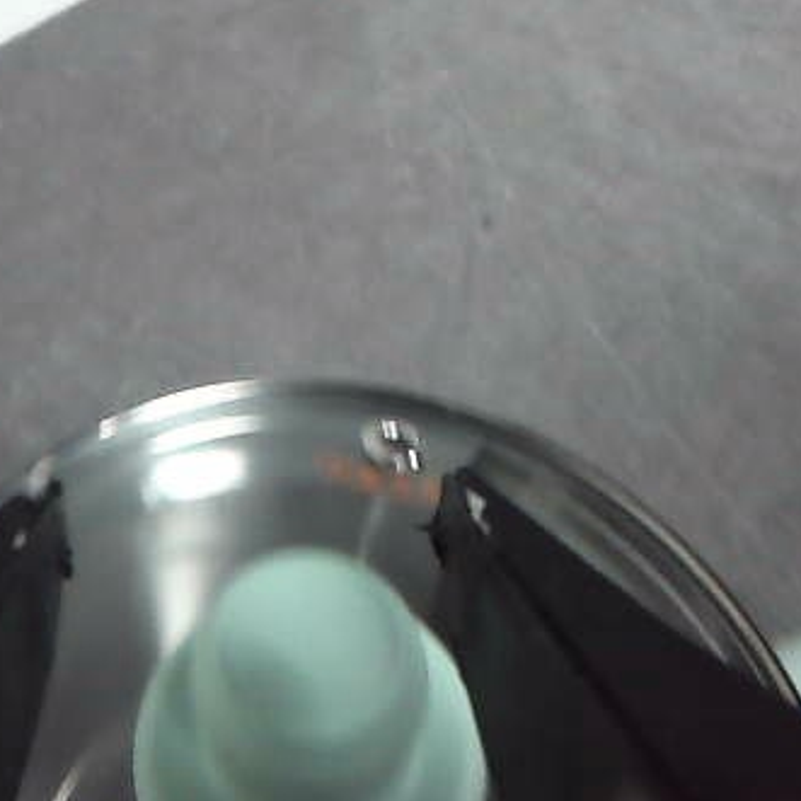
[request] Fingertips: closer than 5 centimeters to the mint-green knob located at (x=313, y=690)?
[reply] yes
